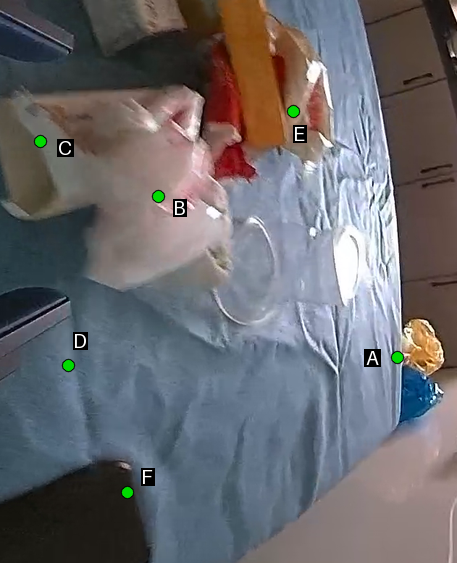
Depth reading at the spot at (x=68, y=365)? 19.1 centimeters
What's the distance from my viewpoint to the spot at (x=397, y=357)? 59.2 centimeters
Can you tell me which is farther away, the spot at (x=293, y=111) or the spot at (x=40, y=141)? The spot at (x=293, y=111)
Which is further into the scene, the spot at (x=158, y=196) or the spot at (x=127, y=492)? The spot at (x=127, y=492)
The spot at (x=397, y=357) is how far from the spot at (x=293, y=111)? 44.0 centimeters
